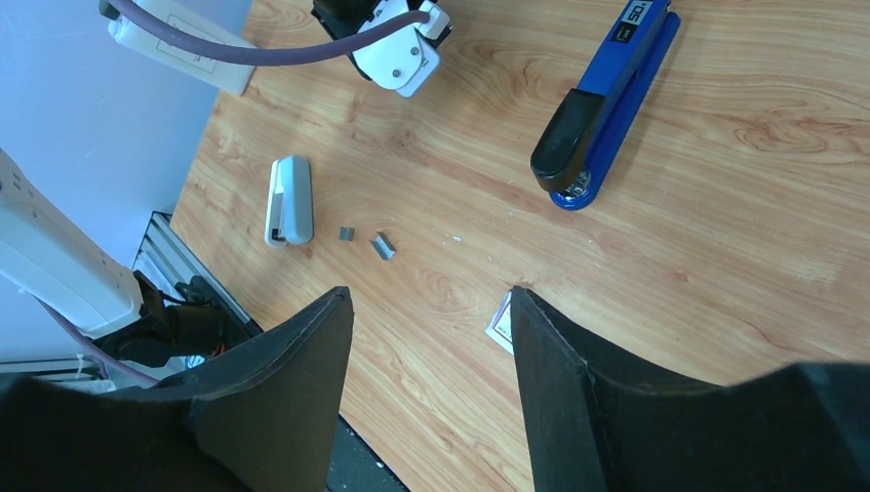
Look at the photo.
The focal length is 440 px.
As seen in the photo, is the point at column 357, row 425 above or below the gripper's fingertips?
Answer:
The point at column 357, row 425 appears below the gripper's fingertips in the photo.
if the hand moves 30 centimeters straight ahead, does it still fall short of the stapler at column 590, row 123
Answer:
no
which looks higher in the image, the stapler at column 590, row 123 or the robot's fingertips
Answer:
In the image, the stapler at column 590, row 123 appears higher than the robot's fingertips.
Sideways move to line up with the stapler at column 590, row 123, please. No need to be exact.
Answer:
The lateral move that lines the hand up with the stapler at column 590, row 123 is 11 centimeters to the right.
